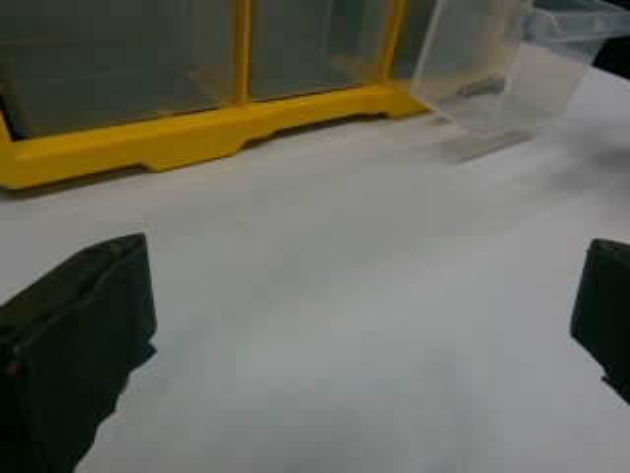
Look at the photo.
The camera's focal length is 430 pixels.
Estimate the camera's range to point column 93, row 292. Use m. No need to be exact. Just the number. 0.07
From the camera, how far is point column 562, row 188? Use m. No need to be exact. Just the number. 0.29
please estimate depth for point column 317, row 422
Use m. No need to be exact. Just the number. 0.14
I'd like to know the distance between point column 562, row 188 and point column 312, row 99. Use m. No need to be exact. Just the number. 0.18
Now find how far point column 93, row 292 is from point column 174, row 198. Use m. No need to be exact. Just the number. 0.16
